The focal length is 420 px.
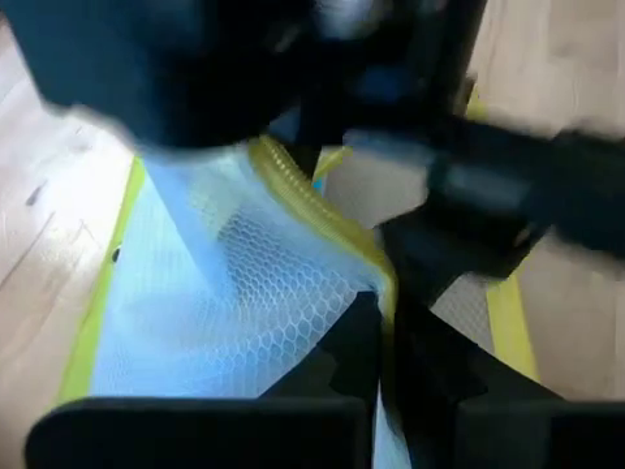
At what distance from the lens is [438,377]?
0.063m

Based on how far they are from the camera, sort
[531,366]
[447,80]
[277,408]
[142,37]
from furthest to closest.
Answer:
[531,366] > [447,80] > [142,37] > [277,408]

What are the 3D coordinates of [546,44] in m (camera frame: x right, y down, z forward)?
(0.169, -0.137, 0.290)

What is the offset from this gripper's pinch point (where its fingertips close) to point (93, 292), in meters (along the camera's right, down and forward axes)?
(-0.152, 0.016, 0.159)

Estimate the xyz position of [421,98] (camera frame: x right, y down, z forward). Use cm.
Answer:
(2.6, -3.2, 9.8)

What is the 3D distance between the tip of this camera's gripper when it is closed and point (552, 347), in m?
0.136

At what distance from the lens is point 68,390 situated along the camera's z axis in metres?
0.235

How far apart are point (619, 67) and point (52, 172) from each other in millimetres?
413

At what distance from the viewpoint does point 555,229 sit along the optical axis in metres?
0.075

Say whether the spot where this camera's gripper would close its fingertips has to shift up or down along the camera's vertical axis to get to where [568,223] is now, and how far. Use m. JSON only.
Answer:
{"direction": "up", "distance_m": 0.022}

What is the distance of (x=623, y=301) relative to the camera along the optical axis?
0.648ft

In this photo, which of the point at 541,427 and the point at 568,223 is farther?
the point at 568,223

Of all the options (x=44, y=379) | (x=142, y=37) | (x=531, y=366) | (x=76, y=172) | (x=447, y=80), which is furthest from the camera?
(x=76, y=172)

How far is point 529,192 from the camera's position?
3.05 inches

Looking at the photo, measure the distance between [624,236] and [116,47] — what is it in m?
0.087

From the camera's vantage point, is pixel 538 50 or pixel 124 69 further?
pixel 538 50

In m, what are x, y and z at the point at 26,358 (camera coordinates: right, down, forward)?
(-0.166, 0.073, 0.257)

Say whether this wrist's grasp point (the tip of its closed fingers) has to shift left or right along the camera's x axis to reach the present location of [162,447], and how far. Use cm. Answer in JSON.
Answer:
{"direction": "left", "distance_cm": 3.1}

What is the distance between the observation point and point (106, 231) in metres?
0.292

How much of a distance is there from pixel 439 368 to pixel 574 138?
0.050 meters

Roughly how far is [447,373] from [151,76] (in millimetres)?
64

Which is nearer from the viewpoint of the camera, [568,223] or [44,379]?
[568,223]

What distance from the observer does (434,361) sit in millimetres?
68

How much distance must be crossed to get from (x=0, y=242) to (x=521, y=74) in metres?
0.380

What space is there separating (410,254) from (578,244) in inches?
1.50

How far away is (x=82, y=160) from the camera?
1.088ft

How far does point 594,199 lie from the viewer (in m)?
0.069
